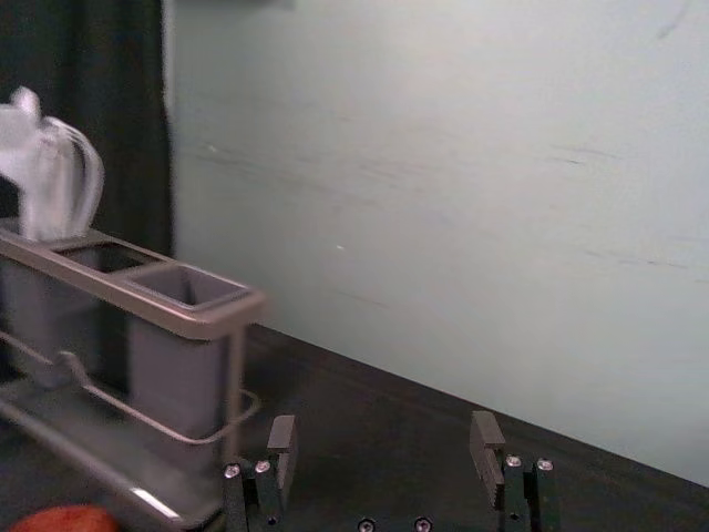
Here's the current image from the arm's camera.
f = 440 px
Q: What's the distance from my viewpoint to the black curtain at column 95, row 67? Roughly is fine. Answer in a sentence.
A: I'd estimate 83 cm.
